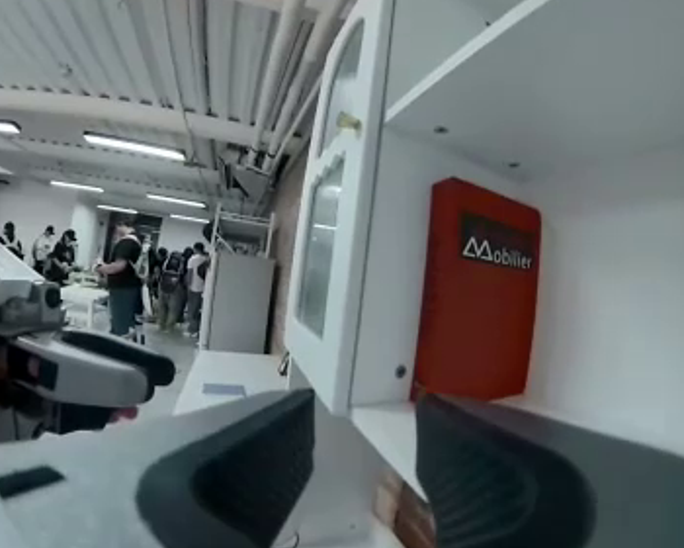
Q1. Which is farther from the spot the photo was taken from, the spot at pixel (329, 167) or the spot at pixel (225, 390)?
A1. That's the spot at pixel (225, 390).

Q2. Which is farther from the spot the photo was taken from, the spot at pixel (513, 419) or the spot at pixel (325, 492)?
A2. That's the spot at pixel (325, 492).

Q3. Which is farther from the spot the photo was taken from, the spot at pixel (227, 245) or the spot at pixel (561, 276)?
A3. That's the spot at pixel (227, 245).

Q4. does the camera sit more than 20 cm from the spot at pixel (409, 241)
A4. yes

Q5. Taking depth into account, what's the distance between the spot at pixel (409, 241) and the spot at pixel (227, 245)?
A5. Roughly 309.7 cm.

Q6. how far the spot at pixel (513, 419) from the spot at pixel (329, 167)
A6. About 41.1 cm.

Q7. What's the as-the-crow-flies distance from the spot at pixel (561, 276) to the spot at pixel (225, 390)?
A7. roughly 155.7 cm

